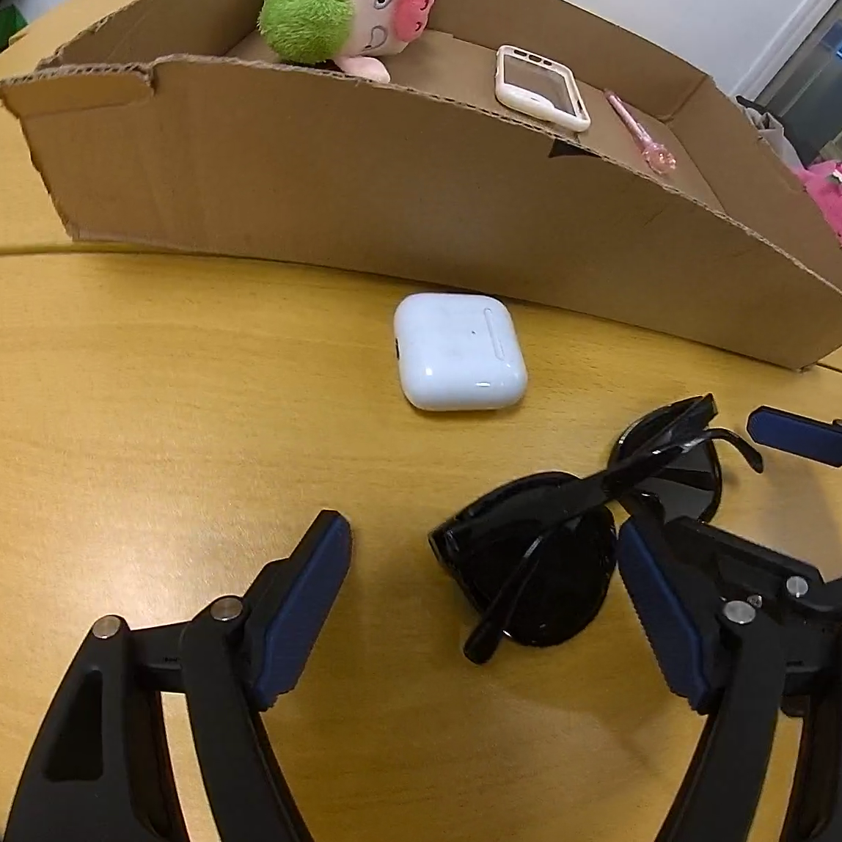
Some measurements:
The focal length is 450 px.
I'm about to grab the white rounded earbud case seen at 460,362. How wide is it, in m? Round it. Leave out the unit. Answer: 0.04
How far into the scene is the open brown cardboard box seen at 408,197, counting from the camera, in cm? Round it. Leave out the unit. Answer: 12
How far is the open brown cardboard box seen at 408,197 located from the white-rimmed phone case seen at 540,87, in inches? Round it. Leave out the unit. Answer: 11
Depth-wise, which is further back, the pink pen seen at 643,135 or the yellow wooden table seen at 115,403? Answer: pink pen
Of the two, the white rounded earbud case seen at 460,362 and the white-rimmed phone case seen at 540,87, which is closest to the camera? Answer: white rounded earbud case
